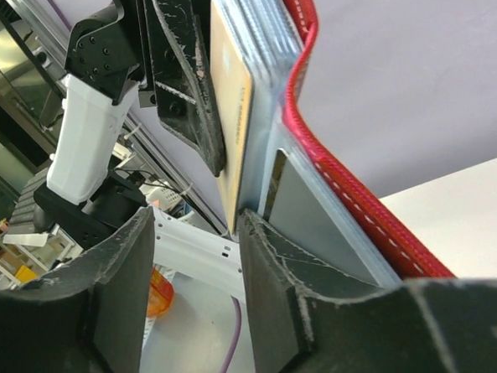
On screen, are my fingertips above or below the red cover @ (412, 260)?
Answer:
The fingertips appear above the red cover @ (412, 260) in the photo.
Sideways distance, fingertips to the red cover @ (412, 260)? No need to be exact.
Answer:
Close to 5 centimeters to the right.
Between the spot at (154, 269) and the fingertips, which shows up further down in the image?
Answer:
In the image, the spot at (154, 269) appears further down.
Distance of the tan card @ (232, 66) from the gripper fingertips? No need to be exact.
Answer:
roughly 6 centimeters
